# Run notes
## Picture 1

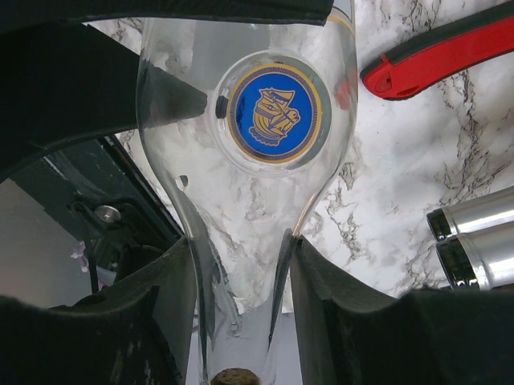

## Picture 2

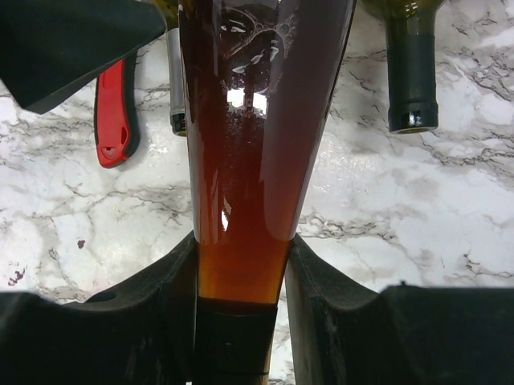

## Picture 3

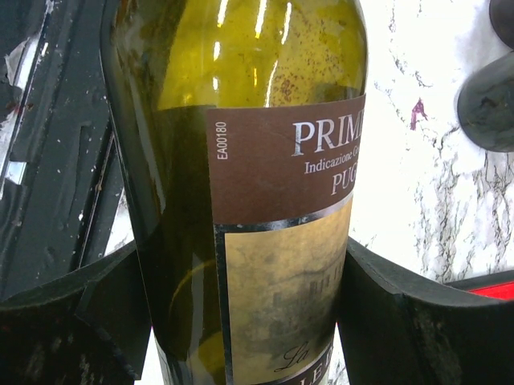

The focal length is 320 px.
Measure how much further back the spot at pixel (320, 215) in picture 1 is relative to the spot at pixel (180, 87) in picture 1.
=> Around 28 cm, I think.
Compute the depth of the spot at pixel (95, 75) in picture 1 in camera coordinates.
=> It's roughly 14 cm from the lens.
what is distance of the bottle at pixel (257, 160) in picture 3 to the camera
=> The camera is 7 cm from the bottle at pixel (257, 160) in picture 3.
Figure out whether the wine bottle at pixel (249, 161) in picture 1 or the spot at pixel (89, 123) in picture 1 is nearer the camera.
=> The wine bottle at pixel (249, 161) in picture 1, by the look of it.
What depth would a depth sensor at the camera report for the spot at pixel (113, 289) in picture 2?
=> It's roughly 8 cm from the lens.
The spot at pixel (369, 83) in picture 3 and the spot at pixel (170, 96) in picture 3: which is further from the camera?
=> The spot at pixel (369, 83) in picture 3, it's more distant.
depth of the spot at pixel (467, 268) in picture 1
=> Close to 15 cm.
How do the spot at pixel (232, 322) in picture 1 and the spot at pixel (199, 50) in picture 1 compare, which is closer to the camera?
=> The spot at pixel (199, 50) in picture 1.
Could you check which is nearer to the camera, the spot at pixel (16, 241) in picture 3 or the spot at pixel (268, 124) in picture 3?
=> The spot at pixel (268, 124) in picture 3.
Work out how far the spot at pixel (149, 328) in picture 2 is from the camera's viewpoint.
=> Depth: 6 cm.
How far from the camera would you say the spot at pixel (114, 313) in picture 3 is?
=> That's 9 cm.
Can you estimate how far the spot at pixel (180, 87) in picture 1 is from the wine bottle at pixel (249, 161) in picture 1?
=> The distance is about 3 cm.
